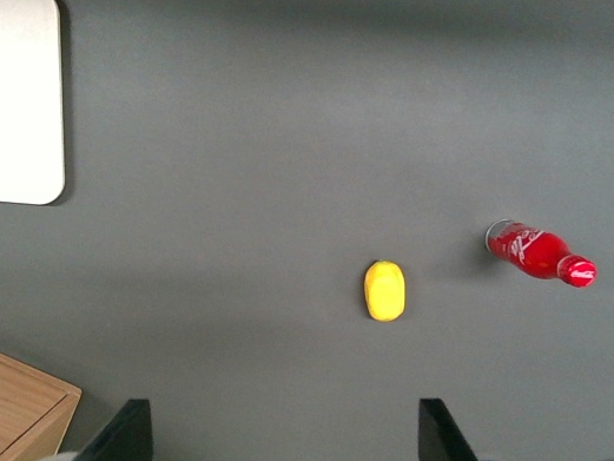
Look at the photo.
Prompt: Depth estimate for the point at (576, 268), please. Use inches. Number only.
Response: 16.4

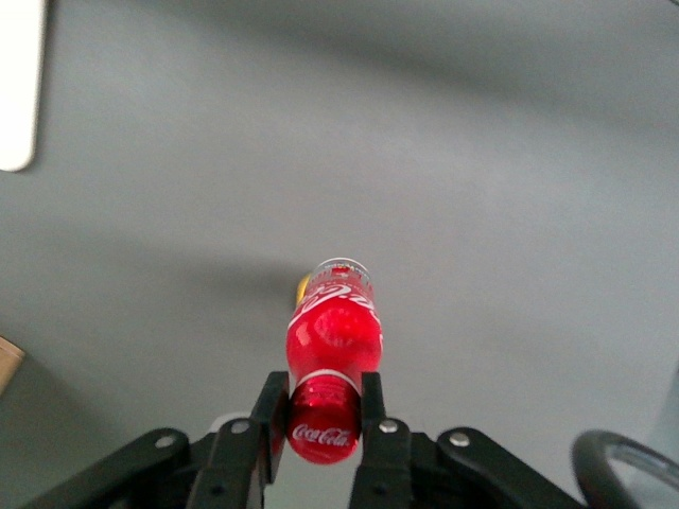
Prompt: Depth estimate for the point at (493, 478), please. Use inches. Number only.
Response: 3.4

